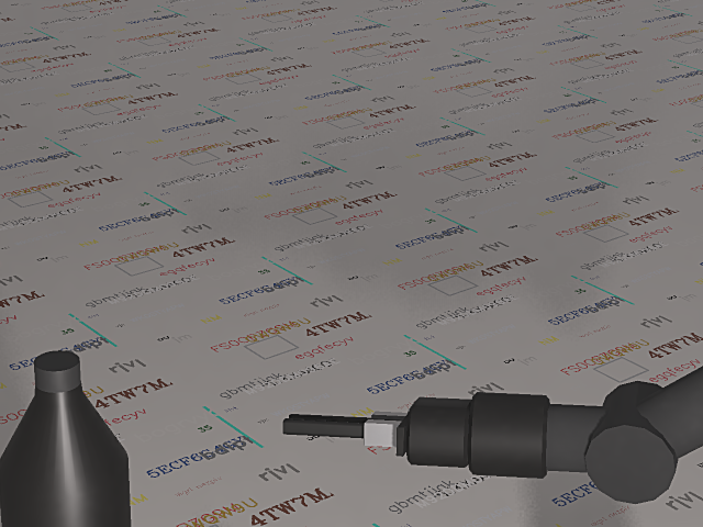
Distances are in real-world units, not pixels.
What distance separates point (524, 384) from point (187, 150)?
The distance is about 0.82 m.
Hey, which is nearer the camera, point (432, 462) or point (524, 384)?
Point (432, 462) is nearer the lens.
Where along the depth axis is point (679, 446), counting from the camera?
About 1.21 m.
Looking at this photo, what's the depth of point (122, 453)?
Close to 1.08 m.
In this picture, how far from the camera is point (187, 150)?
2.33 m.
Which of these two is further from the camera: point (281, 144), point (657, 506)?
Point (281, 144) sits farther back.
